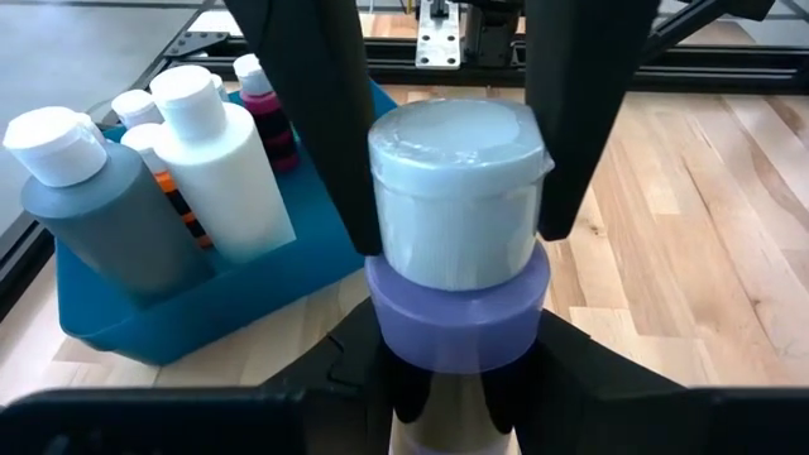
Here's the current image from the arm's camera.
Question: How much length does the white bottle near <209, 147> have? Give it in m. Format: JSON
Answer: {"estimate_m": 0.113}

